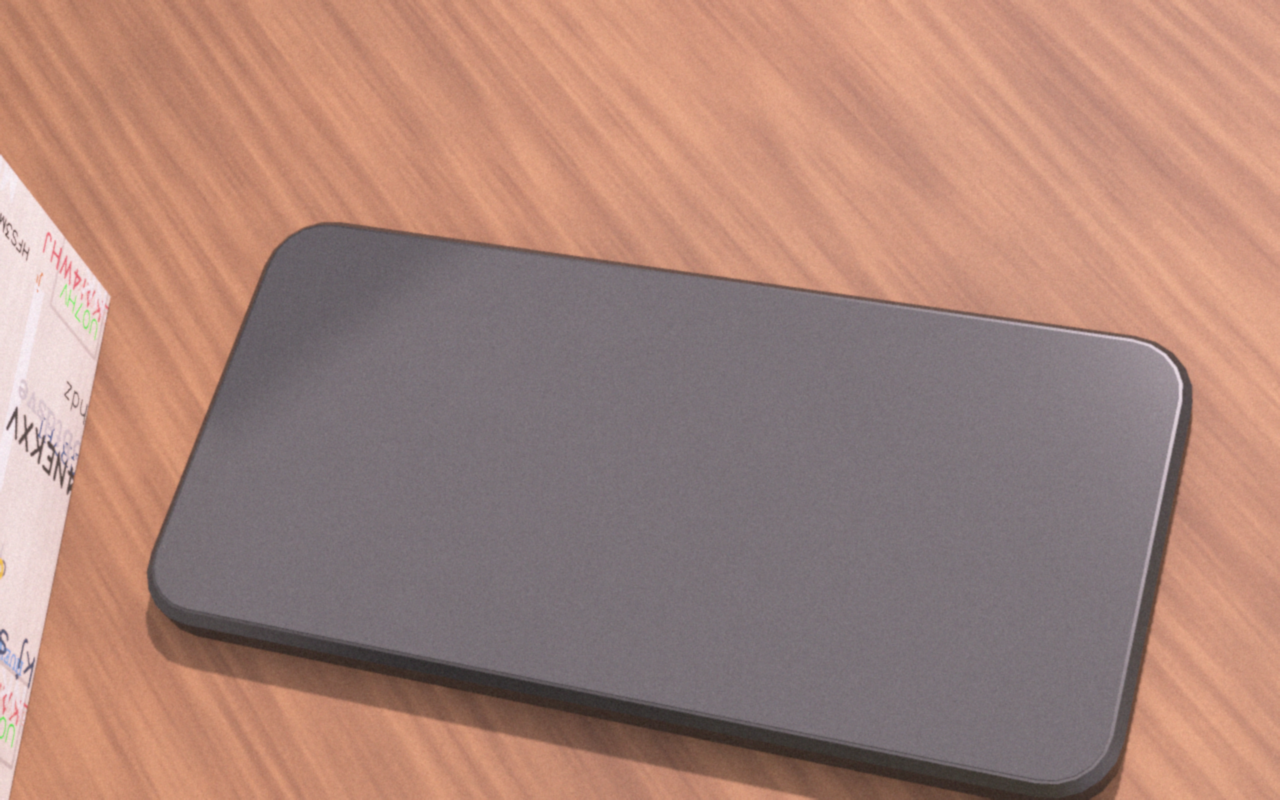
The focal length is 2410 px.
> From where this photo was taken, how far away is the phone at <690, 505>?
a) 57 cm
b) 24 cm
c) 37 cm
c) 37 cm
> Estimate the distance between the camera and pixel <641, 197>.
a) 27 cm
b) 41 cm
b) 41 cm
> Tell me the distance from the camera to pixel <1076, 691>.
a) 34 cm
b) 50 cm
a) 34 cm
> Tell me the distance from the camera to pixel <1050, 768>.
a) 34 cm
b) 60 cm
a) 34 cm
